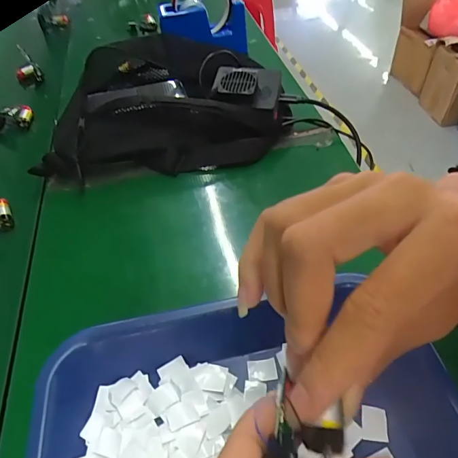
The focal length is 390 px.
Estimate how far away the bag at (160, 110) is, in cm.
48.1
